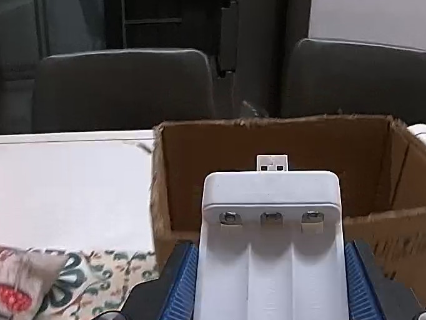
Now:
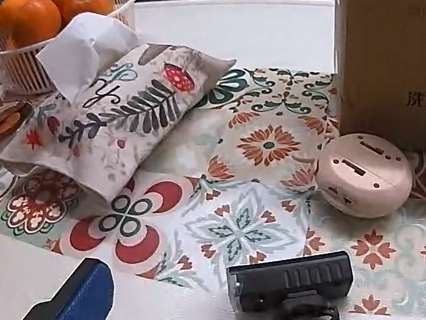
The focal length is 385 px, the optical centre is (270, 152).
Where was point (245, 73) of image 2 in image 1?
[82, 260]
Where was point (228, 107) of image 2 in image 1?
[69, 312]
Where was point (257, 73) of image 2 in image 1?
[93, 259]
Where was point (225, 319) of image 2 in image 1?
out of view
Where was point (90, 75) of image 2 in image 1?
out of view
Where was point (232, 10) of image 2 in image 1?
[67, 152]
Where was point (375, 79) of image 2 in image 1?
hidden
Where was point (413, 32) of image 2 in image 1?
hidden
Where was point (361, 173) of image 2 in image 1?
out of view
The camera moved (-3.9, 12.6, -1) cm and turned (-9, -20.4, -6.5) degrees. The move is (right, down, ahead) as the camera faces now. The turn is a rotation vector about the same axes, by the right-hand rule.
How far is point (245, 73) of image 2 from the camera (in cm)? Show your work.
Same point in image 1: (82, 260)
Lens distortion: too large to triangulate
Depth by eye ≈ 43.8 cm
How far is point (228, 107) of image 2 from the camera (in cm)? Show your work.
Same point in image 1: (69, 312)
Lens distortion: too large to triangulate
Depth by eye ≈ 38.5 cm
